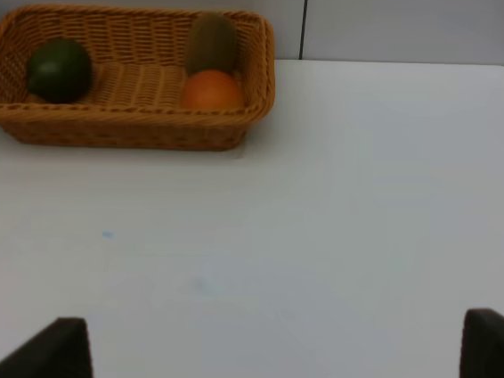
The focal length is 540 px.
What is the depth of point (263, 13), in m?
0.666
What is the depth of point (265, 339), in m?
0.418
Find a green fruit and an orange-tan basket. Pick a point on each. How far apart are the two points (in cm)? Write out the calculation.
Green fruit: at (59, 69), depth: about 56.6 cm
Orange-tan basket: at (126, 130), depth: about 53.4 cm
Difference across the image: about 10.3 cm
Depth difference = 56.6 - 53.4 = 3.2 cm
Straight-line distance = sqrt(difference across the image^2 + depth difference^2) = sqrt(10.3^2 + 3.2^2) = 10.8 cm
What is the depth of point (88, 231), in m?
0.485
